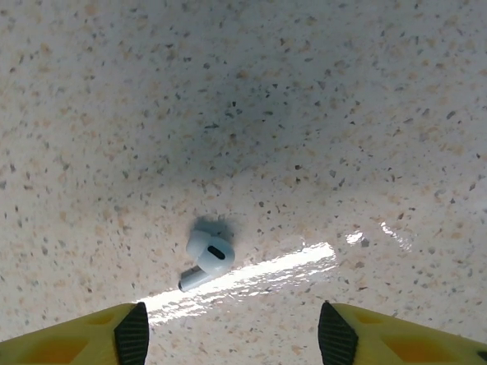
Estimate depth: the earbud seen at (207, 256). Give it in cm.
14 centimeters.
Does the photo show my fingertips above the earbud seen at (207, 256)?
No.
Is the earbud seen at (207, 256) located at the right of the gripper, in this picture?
No.
